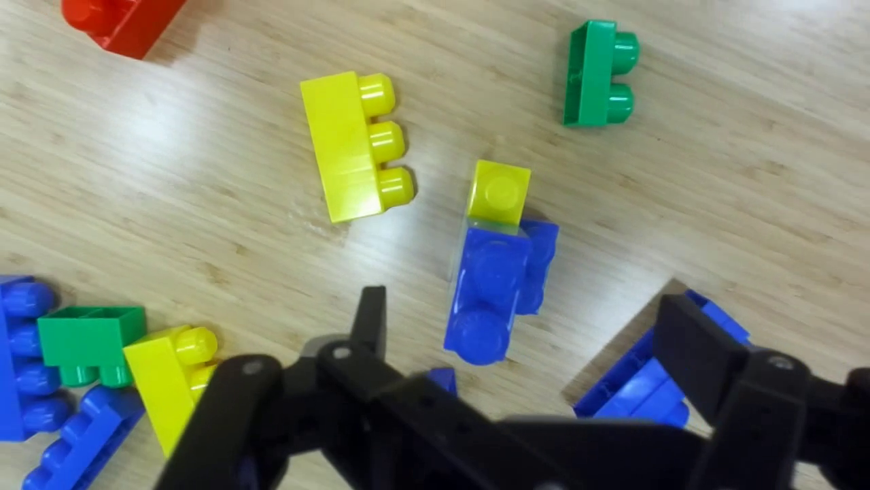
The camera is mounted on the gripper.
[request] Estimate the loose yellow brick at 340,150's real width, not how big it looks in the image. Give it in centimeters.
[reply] 6.1cm
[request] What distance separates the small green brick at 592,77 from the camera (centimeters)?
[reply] 31.4cm
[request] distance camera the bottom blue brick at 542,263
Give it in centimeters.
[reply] 32.5cm
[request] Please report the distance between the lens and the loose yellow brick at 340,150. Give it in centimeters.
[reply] 33.2cm
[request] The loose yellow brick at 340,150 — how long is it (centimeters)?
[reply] 9.4cm
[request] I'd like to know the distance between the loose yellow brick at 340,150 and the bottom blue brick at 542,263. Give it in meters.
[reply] 0.152m
